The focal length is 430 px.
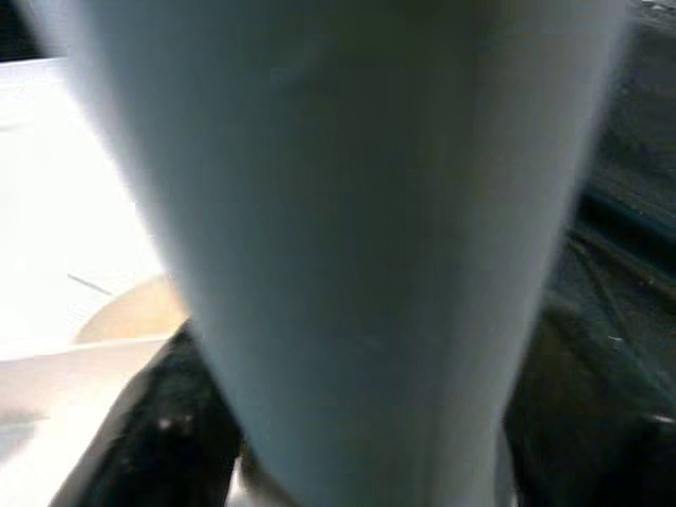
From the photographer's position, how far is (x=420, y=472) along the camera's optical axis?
0.063 m

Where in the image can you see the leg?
(349, 231)

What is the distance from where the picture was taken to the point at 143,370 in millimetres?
67

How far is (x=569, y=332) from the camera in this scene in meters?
0.065

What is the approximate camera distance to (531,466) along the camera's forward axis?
0.067 meters

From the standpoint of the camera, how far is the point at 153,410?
0.059 metres

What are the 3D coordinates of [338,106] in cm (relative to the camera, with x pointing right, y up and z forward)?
(0.0, 1.7, 5.2)

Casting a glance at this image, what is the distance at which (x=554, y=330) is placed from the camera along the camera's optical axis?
0.220ft

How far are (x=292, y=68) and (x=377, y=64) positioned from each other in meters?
0.010

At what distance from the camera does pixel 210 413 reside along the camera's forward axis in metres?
0.060

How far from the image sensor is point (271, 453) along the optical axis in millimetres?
65

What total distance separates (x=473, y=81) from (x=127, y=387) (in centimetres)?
7.1

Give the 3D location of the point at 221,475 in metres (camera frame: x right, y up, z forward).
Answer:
(-0.019, -0.037, 0.068)
